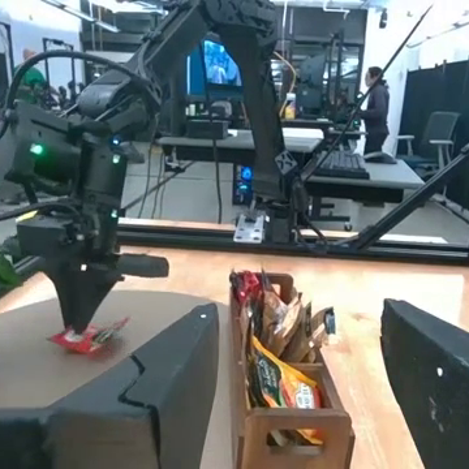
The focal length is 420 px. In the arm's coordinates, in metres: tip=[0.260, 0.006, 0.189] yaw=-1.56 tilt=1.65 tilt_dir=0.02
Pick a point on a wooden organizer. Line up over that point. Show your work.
Wooden organizer: pixel (258, 421)
Going straight down, the gripper lands: below the image
Gap right in the image ≈ -0.004 m
Gap up in the image ≈ 0.122 m
Image right, in the arm's axes = (cos(yaw), sin(yaw)) = (cos(-1.56), sin(-1.56)) = (0.011, -1.000)
Image up, in the arm's axes = (-sin(yaw), cos(yaw)) = (1.000, 0.011)
Move = gap right * image right + gap up * image up = -0.004 * (0.011, -1.000) + 0.122 * (1.000, 0.011) = (0.122, 0.005) m
New position = tip + move = (0.260, 0.006) + (0.122, 0.005) = (0.382, 0.011) m
Distance to move = sqrt(0.122^2 + 0.005^2) = 0.122 m
Lined up before moving (within 0.02 m)? 0.122 >= 0.02, so no
